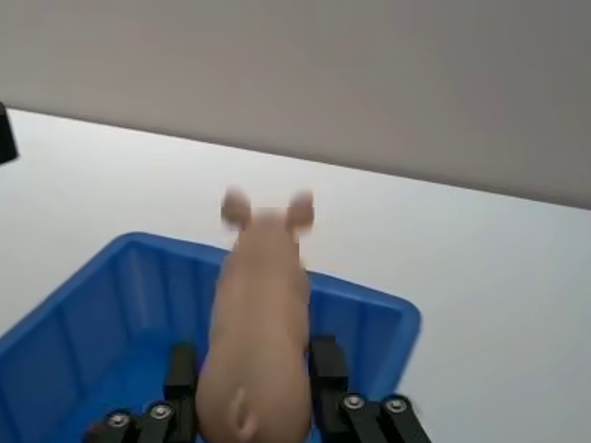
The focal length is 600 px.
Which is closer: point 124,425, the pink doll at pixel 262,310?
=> point 124,425
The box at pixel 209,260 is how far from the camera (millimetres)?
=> 327 millimetres
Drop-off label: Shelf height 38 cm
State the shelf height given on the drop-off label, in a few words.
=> 38 cm
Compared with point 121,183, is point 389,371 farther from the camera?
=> nope
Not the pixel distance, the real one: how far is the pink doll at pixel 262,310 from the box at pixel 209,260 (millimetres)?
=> 168 millimetres
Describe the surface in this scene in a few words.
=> a plain white tabletop
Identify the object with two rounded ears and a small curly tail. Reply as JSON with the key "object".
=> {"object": "toy pig"}
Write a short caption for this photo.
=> Toy pig held over a blue bin
